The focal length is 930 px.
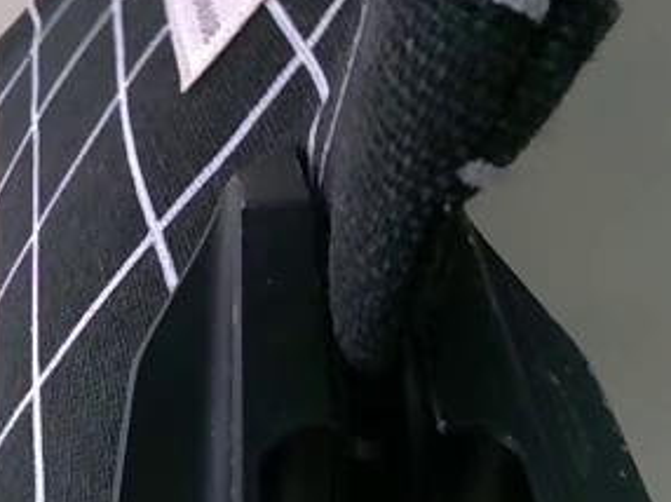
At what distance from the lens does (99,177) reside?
168 mm

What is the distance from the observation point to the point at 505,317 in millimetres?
70

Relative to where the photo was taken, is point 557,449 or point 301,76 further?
point 301,76

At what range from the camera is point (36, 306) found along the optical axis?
166 mm

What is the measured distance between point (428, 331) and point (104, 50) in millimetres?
149

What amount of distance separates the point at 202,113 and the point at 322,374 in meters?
0.097

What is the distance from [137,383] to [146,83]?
0.384 ft

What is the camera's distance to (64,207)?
0.569 feet

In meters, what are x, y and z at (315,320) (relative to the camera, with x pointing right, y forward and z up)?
(-0.002, 0.066, -0.005)

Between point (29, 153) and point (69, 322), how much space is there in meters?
0.064

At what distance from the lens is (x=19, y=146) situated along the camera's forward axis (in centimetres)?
20.8

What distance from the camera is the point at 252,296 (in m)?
0.067

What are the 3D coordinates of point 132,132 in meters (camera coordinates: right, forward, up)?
(-0.037, 0.166, 0.022)

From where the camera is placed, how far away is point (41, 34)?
0.757 ft

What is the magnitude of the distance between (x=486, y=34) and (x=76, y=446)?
102 millimetres

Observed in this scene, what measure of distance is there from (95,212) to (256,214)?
95 millimetres

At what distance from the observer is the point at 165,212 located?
14.5 centimetres

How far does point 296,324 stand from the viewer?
0.065 m

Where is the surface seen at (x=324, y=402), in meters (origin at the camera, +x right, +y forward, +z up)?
(-0.001, 0.061, -0.010)

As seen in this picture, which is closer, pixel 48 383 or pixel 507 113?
pixel 507 113
